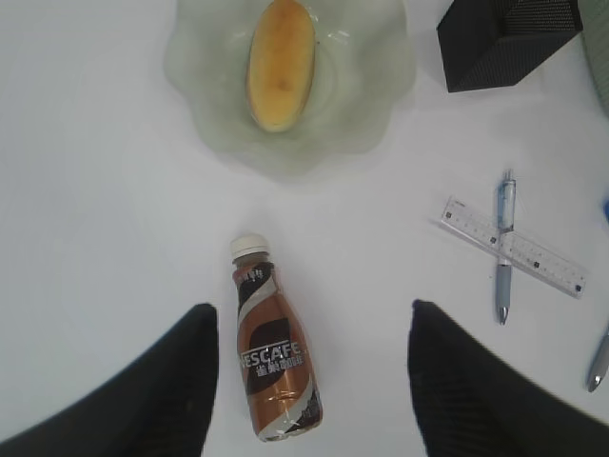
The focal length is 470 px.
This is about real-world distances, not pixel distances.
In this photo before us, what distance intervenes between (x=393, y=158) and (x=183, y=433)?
0.398 m

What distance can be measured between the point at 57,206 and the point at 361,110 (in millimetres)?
295

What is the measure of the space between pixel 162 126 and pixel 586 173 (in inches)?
16.60

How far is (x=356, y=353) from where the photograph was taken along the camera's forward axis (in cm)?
43.1

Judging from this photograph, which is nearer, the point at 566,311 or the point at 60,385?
the point at 60,385

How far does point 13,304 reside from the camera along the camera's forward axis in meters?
0.415

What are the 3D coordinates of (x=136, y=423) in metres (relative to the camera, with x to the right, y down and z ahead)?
(-0.025, 0.031, 0.069)

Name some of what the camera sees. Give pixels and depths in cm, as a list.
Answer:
- coffee bottle (276, 367): 36.7 cm

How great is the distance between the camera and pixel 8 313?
414 mm

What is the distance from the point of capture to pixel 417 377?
4.40 inches

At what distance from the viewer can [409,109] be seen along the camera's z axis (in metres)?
0.470

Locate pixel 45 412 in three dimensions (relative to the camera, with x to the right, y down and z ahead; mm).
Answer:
(-223, 171, 405)

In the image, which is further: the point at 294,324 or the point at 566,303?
the point at 566,303

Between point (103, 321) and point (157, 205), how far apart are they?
0.113 m

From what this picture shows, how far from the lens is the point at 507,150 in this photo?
18.56 inches

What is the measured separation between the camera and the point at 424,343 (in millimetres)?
105

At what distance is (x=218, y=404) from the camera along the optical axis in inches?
16.38
